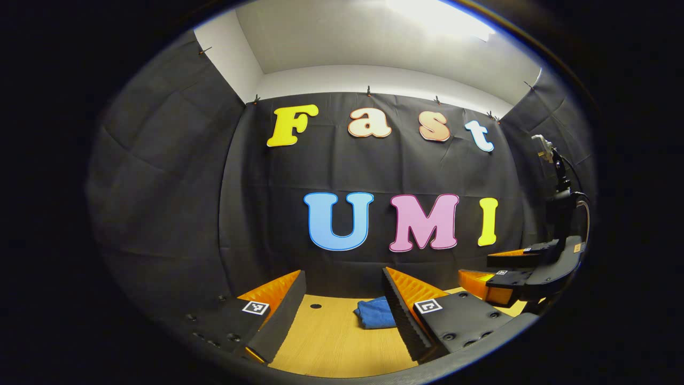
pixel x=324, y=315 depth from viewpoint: 0.527 m
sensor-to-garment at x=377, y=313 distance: 0.492 m
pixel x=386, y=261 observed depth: 0.702 m
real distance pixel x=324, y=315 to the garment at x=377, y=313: 0.207 m
